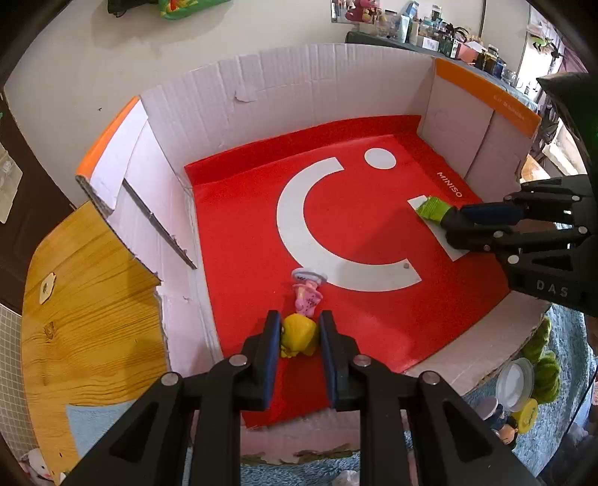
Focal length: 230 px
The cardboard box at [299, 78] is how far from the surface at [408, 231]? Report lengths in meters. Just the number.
0.154
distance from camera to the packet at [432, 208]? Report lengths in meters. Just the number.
0.159
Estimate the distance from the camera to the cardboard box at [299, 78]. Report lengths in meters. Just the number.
0.146
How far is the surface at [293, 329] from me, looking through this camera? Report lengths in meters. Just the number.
0.110
